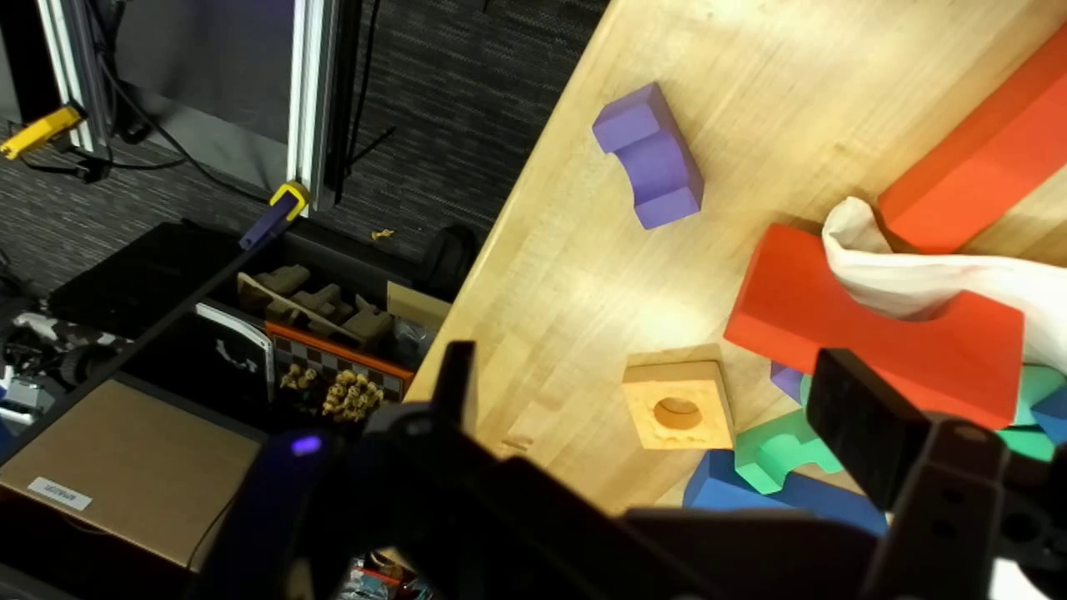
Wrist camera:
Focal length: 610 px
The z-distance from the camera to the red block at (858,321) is 356 mm.
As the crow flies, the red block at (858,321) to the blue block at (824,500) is 232 mm.
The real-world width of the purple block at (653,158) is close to 40 mm.
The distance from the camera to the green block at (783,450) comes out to 494 mm.
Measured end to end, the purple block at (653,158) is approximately 81 mm.
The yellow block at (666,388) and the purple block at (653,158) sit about 200 mm from each other.
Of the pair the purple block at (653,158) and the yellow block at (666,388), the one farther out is the yellow block.
